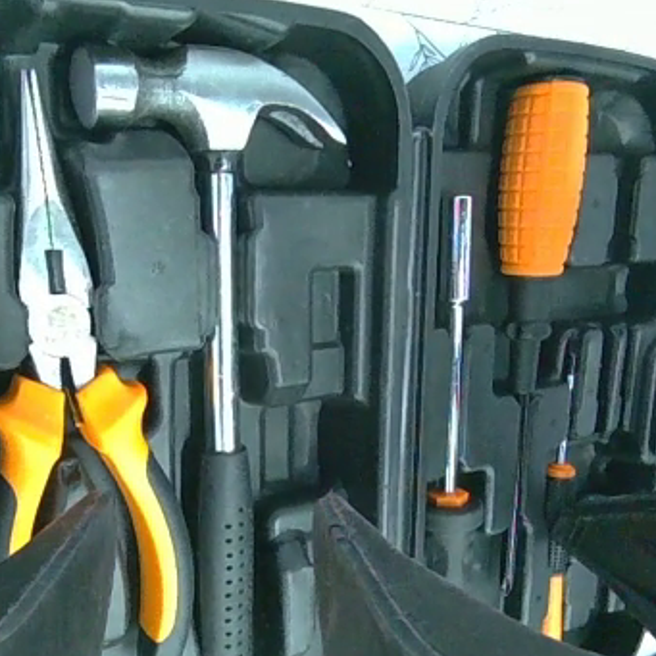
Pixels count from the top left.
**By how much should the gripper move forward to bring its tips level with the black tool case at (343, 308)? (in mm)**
82

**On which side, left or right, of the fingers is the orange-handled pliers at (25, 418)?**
left

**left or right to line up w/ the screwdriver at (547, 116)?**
right

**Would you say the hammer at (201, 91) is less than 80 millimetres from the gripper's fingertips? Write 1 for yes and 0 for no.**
0

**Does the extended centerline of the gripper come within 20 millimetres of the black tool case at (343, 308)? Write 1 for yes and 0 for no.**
0

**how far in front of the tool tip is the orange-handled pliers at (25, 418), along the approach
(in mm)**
32

